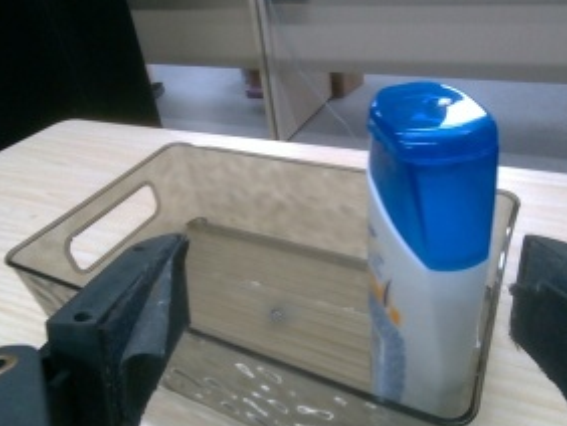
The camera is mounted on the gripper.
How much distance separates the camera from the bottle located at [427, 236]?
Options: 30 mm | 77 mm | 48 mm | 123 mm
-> 123 mm
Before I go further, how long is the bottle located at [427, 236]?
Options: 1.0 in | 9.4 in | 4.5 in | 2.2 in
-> 4.5 in
